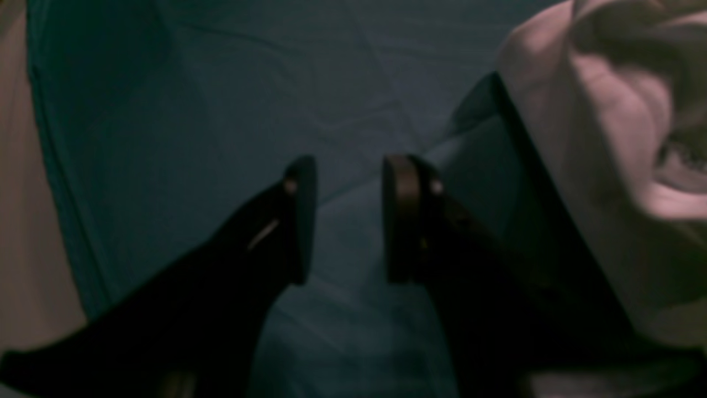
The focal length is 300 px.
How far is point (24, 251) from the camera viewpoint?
0.28 m

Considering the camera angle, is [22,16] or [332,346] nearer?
[332,346]

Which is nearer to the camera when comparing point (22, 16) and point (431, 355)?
point (431, 355)

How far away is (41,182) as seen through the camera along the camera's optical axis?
279mm

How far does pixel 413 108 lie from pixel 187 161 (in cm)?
17.5

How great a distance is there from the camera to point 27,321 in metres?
0.27

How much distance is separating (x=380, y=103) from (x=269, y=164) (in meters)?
0.09

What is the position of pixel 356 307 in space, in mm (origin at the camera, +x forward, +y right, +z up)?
(193, -2, -68)

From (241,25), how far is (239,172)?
0.374 ft

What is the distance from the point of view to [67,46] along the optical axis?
0.28m

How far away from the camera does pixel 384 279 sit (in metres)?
0.19

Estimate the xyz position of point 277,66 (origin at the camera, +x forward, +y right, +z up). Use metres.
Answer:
(0.217, -0.059, 0.098)

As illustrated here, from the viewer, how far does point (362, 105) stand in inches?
7.87

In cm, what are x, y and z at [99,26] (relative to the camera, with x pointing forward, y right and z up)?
(27.0, -23.8, 16.1)

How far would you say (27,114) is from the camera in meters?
0.29

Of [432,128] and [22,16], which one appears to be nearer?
[432,128]

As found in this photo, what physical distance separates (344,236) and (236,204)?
0.09 m

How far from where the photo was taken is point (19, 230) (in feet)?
0.93

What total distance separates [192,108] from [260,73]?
6.4 cm

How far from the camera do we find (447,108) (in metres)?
0.19

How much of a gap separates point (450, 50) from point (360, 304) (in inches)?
6.69
